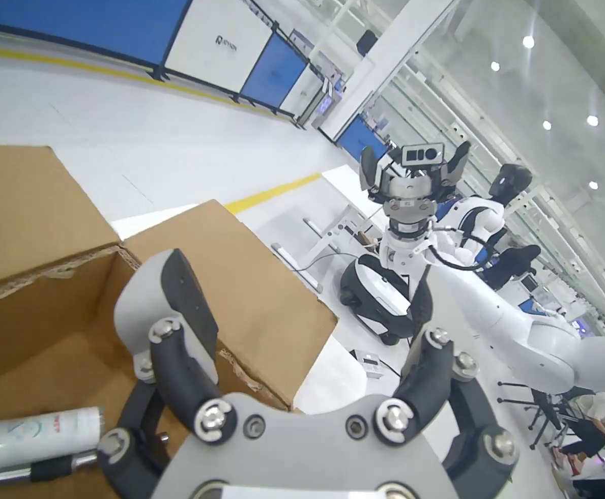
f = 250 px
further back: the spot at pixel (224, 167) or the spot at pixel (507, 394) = spot at pixel (507, 394)
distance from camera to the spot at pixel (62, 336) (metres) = 0.26
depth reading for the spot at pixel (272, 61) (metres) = 3.65
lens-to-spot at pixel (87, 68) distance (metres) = 1.76
